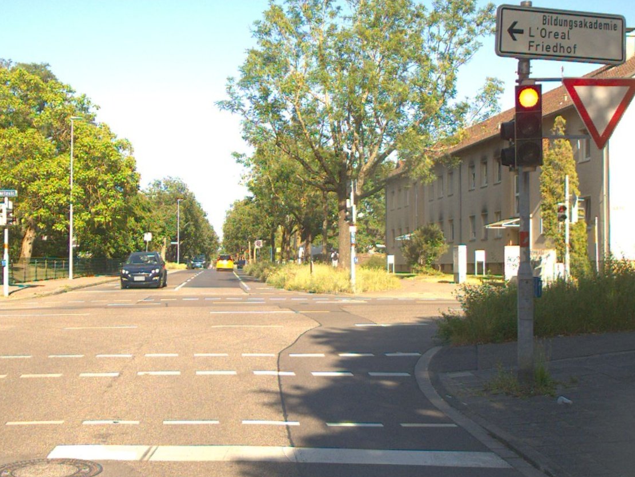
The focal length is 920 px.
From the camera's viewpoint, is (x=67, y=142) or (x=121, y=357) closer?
(x=121, y=357)

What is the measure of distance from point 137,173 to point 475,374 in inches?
1768

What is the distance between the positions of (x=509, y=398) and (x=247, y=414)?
9.14ft

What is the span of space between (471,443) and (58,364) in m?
6.46

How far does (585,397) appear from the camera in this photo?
30.2 feet

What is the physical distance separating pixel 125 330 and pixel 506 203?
33.5 meters

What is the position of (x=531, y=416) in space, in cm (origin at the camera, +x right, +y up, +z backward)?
(193, -153, -847)

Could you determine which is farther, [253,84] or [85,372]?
[253,84]

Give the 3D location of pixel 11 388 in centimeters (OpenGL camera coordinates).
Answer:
(-341, -159, -1007)

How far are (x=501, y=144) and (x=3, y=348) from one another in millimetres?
38663

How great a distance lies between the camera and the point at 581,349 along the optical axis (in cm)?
1235

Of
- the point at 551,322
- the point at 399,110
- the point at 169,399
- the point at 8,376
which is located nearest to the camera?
the point at 169,399

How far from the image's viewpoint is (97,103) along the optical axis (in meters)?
56.2

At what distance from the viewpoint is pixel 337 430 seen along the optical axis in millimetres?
7918

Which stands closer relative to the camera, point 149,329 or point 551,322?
point 551,322

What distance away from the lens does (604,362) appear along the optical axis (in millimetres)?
11006

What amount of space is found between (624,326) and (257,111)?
89.6 feet

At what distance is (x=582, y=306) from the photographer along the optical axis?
14.7 metres

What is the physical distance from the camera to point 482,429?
8.10 metres

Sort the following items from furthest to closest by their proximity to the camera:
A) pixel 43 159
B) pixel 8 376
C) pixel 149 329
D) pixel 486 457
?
1. pixel 43 159
2. pixel 149 329
3. pixel 8 376
4. pixel 486 457

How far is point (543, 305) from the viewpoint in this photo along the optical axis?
14610mm

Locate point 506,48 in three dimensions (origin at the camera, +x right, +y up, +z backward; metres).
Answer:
(1.97, 1.88, -9.80)

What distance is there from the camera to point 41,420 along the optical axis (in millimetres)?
8072
